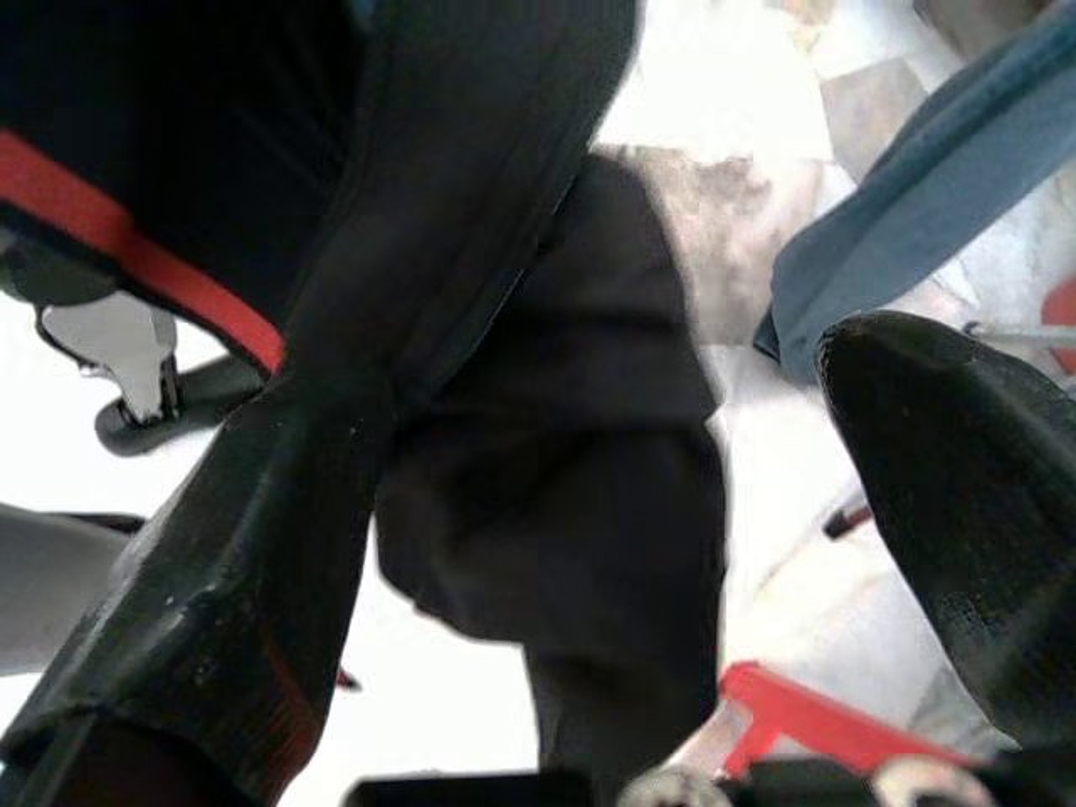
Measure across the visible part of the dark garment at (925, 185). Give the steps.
Real size ~ 9.5 cm
Endpoints: (891, 145), (971, 239)
Size in the image = sqrt((971 - 891)**2 + (239 - 145)**2) = 123 px
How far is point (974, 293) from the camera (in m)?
0.959
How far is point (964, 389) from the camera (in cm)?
7.3
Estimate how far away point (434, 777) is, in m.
0.054
